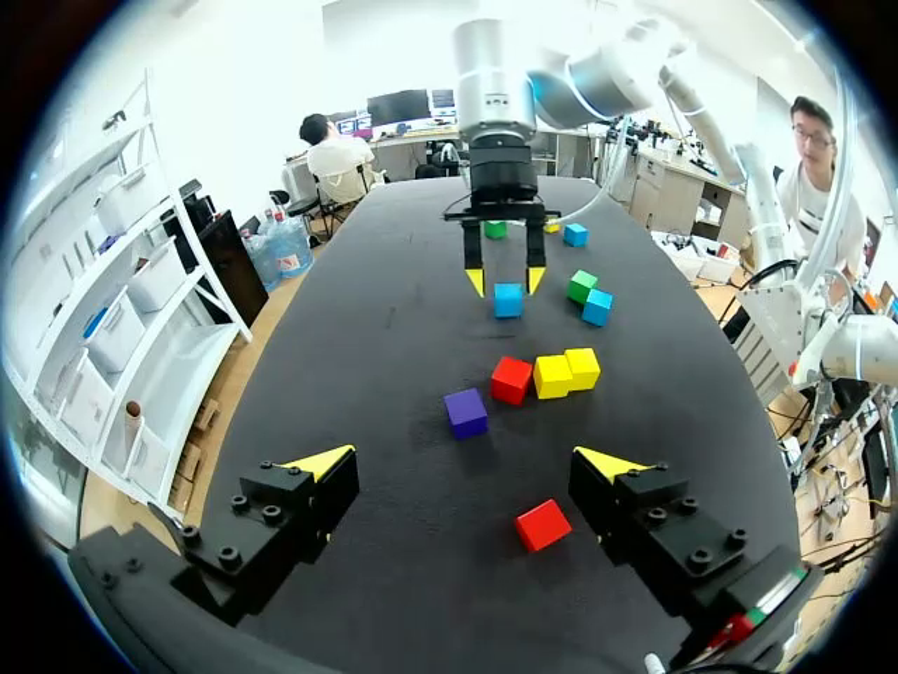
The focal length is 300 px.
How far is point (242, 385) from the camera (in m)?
1.231
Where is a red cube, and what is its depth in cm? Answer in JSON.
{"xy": [543, 525], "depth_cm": 17.5}
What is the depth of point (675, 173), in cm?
133.7
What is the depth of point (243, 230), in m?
1.632
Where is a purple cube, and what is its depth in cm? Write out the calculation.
Position in the image: (466, 413)
Endpoints: (461, 392), (473, 436)
Size in pixels = √((473 - 461)² + (436 - 392)²) = 46 px
Real size ≈ 4.0 cm
Depth = focal length × real size / size in pixels = 300 × 4.0 / 46 = 26.1 cm
